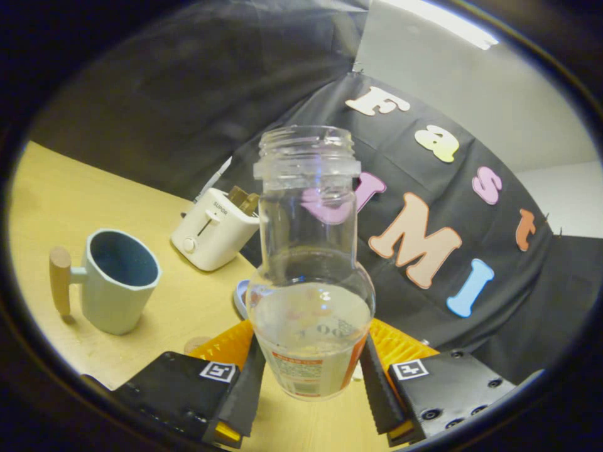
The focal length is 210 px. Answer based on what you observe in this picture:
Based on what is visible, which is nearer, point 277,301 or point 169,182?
point 277,301

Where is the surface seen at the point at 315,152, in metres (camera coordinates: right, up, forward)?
(0.005, 0.032, 0.072)

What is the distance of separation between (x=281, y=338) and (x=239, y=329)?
0.159ft

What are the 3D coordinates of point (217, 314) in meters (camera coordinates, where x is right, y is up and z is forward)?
(-0.153, -0.178, 0.313)

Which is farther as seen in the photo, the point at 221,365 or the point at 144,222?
the point at 144,222

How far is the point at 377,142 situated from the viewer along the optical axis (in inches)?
36.39

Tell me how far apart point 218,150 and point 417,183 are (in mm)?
957

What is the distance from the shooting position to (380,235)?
795 millimetres

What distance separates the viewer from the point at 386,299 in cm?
72.0

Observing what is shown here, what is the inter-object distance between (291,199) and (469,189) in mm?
1103

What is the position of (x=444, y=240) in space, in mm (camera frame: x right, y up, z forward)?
(609, -67, 729)

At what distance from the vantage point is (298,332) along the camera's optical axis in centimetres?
7.7

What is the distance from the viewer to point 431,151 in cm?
85.8

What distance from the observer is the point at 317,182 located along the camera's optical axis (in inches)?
2.95

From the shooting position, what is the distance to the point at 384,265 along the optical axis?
758 millimetres

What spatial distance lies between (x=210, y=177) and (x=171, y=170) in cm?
25.5

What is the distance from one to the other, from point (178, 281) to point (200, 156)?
2.417ft

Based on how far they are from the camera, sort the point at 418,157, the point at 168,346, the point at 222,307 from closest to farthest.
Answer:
1. the point at 168,346
2. the point at 222,307
3. the point at 418,157

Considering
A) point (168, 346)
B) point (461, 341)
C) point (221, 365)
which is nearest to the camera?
point (221, 365)

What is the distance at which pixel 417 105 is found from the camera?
3.147 ft

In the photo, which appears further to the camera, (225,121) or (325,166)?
(225,121)

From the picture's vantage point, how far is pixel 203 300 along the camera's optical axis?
0.33 meters

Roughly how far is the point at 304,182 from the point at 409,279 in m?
0.82
